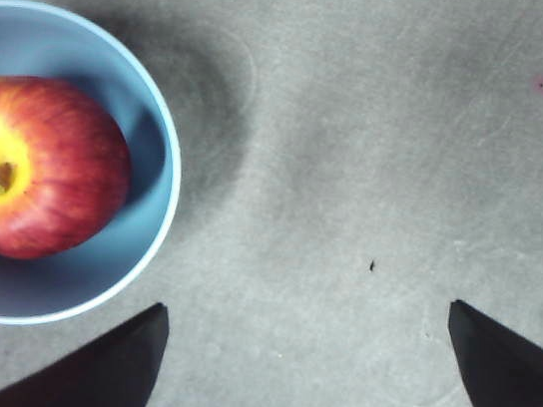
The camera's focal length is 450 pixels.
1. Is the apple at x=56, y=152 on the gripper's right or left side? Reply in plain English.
The side of the gripper that the apple at x=56, y=152 is on is the left.
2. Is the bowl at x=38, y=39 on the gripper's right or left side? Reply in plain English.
The side of the gripper that the bowl at x=38, y=39 is on is the left.
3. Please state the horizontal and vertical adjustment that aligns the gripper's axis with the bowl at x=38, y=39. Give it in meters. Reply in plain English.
The in-plane displacement from the gripper axis to the bowl at x=38, y=39 amounts to 0.114 m left and 0.070 m up.
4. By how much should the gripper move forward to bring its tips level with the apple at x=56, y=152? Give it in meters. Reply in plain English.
Measured along the approach axis, the fingertips are short of the apple at x=56, y=152 by 0.052 m.
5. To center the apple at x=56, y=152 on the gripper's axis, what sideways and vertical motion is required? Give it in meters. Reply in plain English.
The sideways and vertical offset from the gripper's axis to the apple at x=56, y=152 is 0.090 m left and 0.033 m up.
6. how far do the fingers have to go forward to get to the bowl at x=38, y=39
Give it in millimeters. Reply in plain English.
Depth-wise, along the approach, the bowl at x=38, y=39 lies in front of the fingers by 97 mm.
